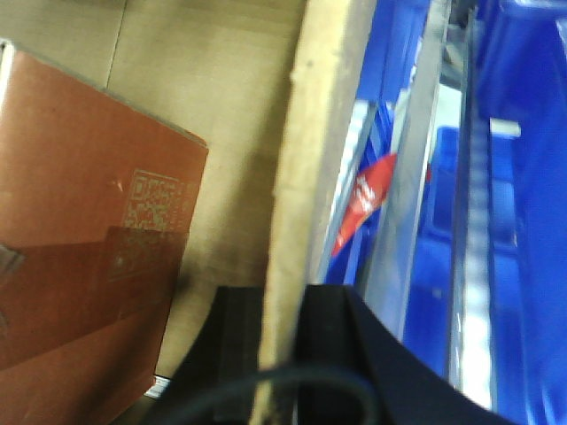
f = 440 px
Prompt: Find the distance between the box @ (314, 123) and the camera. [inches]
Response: 3.2 inches

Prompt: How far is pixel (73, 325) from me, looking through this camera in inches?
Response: 7.3 inches

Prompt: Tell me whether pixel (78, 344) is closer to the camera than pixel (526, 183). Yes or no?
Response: yes

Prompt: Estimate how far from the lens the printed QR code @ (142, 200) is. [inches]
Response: 8.5 inches

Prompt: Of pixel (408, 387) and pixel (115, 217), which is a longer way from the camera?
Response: pixel (115, 217)

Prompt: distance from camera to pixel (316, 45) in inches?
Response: 3.2 inches

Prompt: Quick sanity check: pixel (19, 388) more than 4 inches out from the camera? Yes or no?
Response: yes

